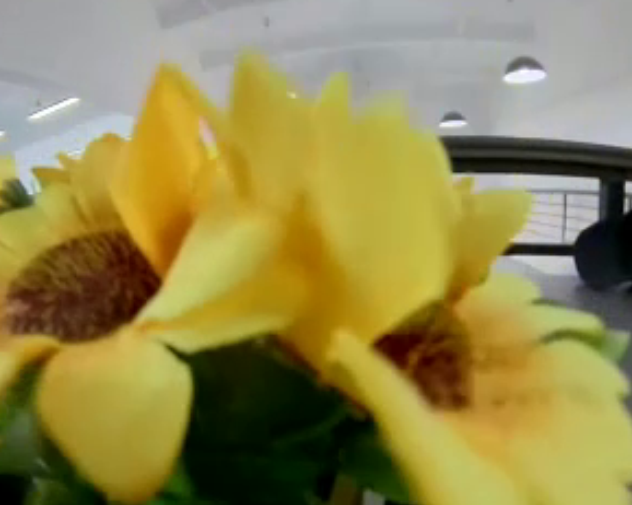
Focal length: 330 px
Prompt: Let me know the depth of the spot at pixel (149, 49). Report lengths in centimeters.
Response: roughly 375.4 cm

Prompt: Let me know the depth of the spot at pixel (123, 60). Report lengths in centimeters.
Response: roughly 319.5 cm

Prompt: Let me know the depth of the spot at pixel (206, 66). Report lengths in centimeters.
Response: roughly 521.4 cm

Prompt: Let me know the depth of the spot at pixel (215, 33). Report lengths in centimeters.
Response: roughly 438.3 cm

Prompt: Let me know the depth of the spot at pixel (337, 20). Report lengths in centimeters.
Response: roughly 458.6 cm

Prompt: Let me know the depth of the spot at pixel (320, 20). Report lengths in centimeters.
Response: roughly 453.5 cm

